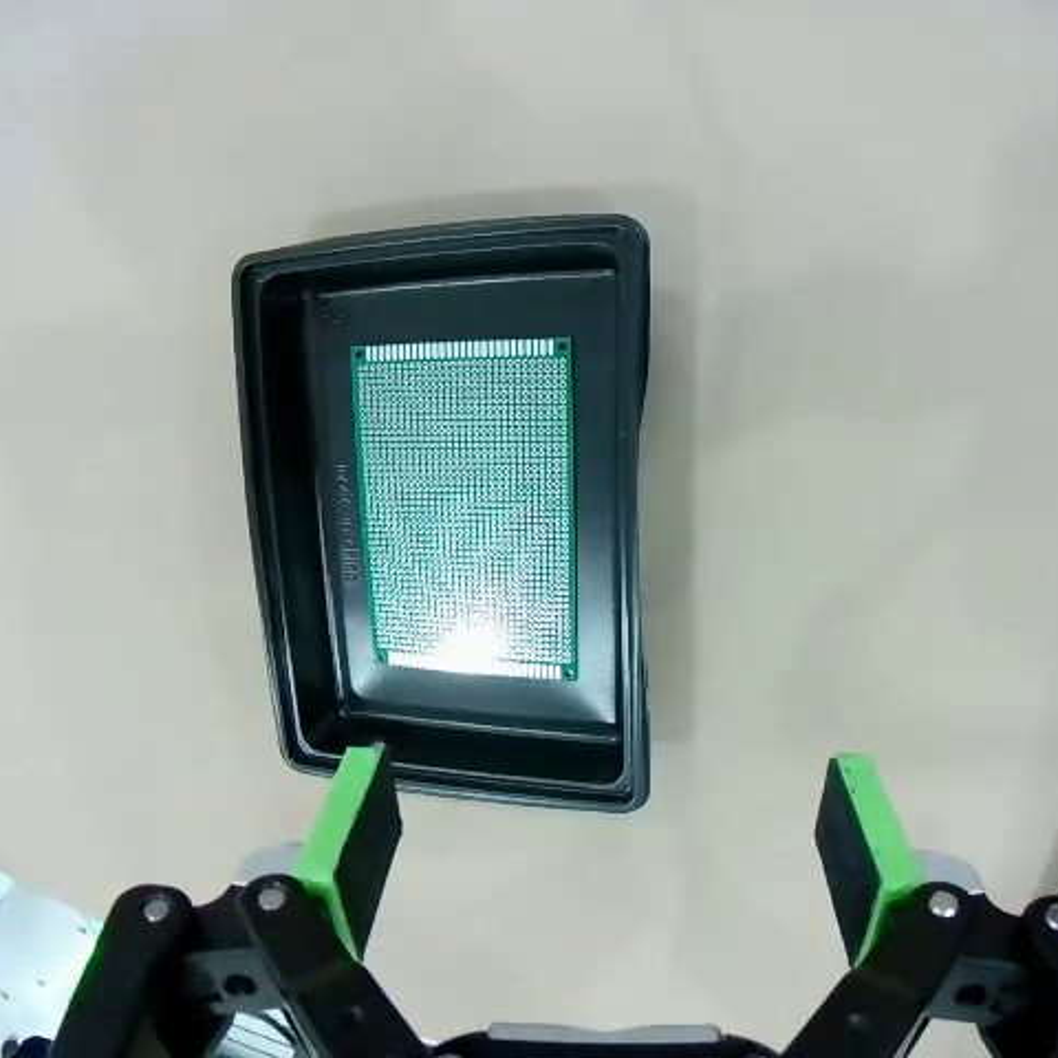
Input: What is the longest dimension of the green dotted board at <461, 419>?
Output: 118 mm
